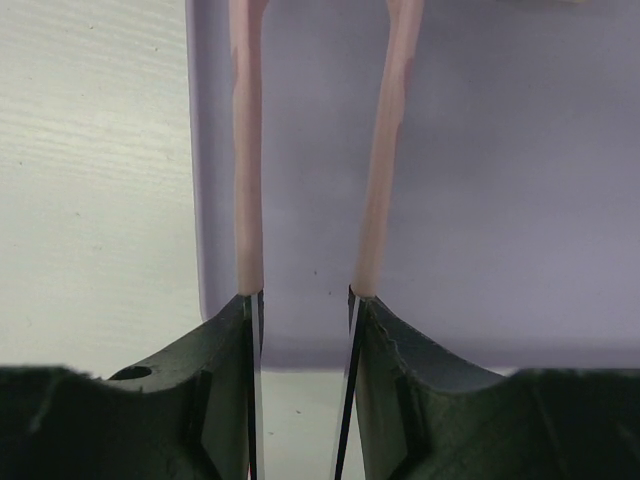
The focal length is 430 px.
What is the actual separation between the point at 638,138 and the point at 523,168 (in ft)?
0.16

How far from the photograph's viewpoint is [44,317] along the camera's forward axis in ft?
0.62

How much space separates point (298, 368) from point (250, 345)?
101 mm

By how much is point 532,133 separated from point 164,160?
14.5 centimetres

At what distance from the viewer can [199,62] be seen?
15.1 cm

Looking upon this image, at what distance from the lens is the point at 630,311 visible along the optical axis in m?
0.21

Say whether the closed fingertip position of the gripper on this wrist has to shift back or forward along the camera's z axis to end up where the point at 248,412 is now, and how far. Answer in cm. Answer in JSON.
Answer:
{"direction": "back", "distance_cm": 4.2}

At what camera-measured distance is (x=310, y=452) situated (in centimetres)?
24.0

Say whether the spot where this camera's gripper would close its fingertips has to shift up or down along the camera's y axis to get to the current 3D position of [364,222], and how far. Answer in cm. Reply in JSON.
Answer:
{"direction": "up", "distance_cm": 2.4}

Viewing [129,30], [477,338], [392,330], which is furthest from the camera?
[477,338]

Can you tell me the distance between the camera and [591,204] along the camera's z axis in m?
0.19

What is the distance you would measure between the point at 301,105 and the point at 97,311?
0.13 metres

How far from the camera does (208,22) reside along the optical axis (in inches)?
5.72

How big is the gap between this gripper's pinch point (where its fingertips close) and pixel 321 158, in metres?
0.05

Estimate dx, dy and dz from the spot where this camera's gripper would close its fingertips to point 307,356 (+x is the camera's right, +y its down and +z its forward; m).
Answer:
(-0.001, 0.038, 0.056)

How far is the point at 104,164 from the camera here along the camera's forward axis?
16.4cm

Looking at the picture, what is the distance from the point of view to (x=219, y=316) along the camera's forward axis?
109 millimetres

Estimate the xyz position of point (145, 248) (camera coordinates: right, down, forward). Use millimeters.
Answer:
(-74, 4, 180)

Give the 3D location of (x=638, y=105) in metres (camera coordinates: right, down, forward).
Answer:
(0.125, -0.053, 0.172)

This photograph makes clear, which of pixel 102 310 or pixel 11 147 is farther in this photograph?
pixel 102 310

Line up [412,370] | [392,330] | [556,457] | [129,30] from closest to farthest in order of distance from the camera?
[556,457] < [412,370] < [392,330] < [129,30]

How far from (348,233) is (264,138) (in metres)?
0.05

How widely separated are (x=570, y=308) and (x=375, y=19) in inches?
6.33

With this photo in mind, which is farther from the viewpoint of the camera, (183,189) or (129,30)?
(183,189)

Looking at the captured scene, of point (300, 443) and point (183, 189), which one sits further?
point (300, 443)

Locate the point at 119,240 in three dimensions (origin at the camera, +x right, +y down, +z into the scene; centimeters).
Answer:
(-8.4, 0.0, 17.8)

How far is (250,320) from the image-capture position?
0.368 feet
